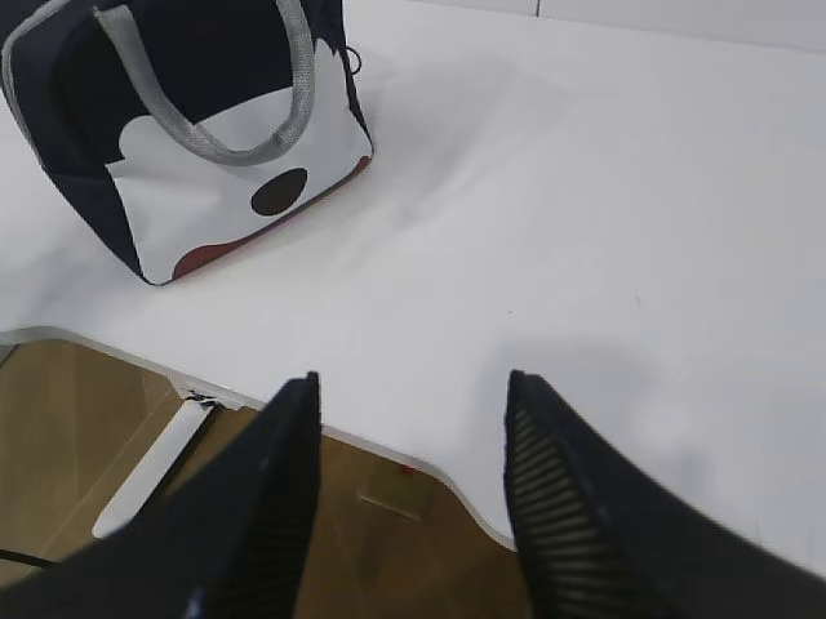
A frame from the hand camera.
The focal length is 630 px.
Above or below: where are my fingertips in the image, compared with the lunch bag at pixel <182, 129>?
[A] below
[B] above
[A] below
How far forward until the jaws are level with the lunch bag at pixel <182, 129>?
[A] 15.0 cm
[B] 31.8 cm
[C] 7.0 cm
[B] 31.8 cm
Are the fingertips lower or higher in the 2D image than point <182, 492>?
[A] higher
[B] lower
[A] higher
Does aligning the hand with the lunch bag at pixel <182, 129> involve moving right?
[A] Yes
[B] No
[B] No
